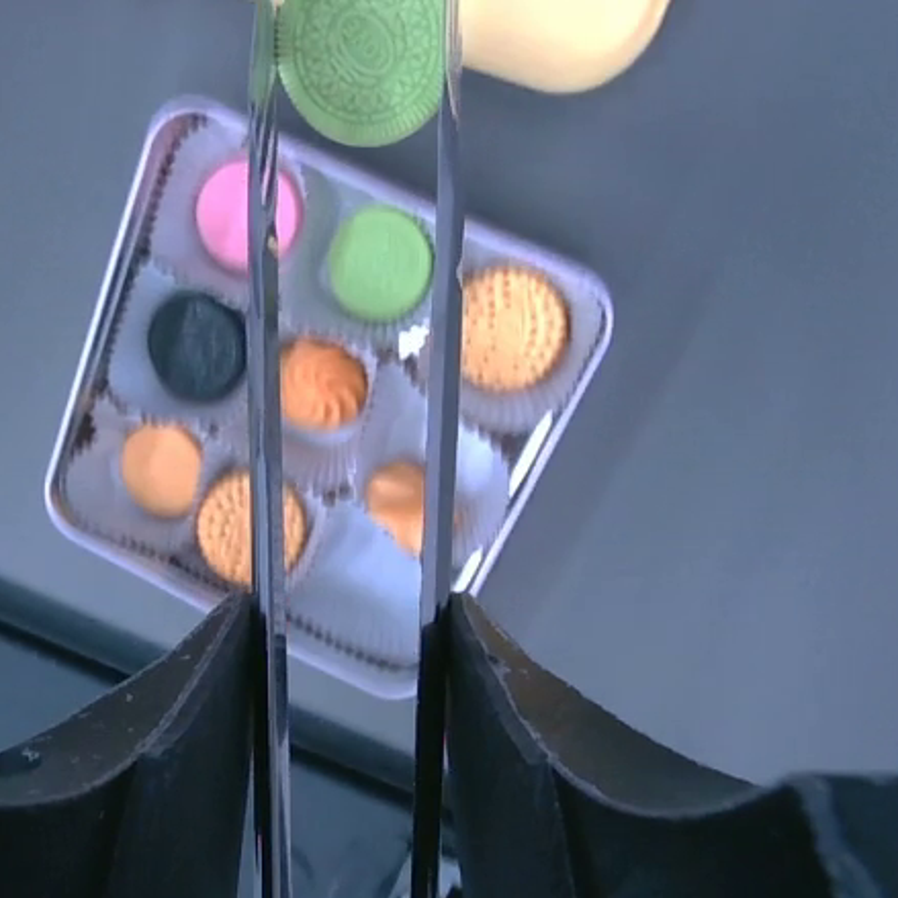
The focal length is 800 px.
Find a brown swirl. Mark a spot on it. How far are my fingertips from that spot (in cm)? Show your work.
Where the fingertips would meet: at (352, 606), depth ≈ 14.9 cm
Brown swirl: at (324, 379), depth ≈ 33.1 cm
Ahead = object depth - fingertip depth = 33.1 - 14.9 = 18.2 cm
Right of the fingertips ≈ -1.6 cm
Down from the fingertips ≈ -6.9 cm
Total distance = √(ahead² + right² + down²) = √(18.2² + (-1.6)² + (-6.9)²) = 19.5 cm
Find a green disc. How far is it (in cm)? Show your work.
Position in the image: (361, 62)
Edge pixels: (281, 73), (442, 73)
Span in the image = 442 - 281 = 161 px
Actual span ≈ 3.0 cm
Distance = focal length × actual span / span in the image = 800 × 3.0 / 161 = 14.9 cm
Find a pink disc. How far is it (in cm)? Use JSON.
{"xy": [223, 195], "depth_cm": 32.8}
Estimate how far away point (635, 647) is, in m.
0.361
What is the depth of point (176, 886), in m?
0.075
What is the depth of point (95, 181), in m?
0.354
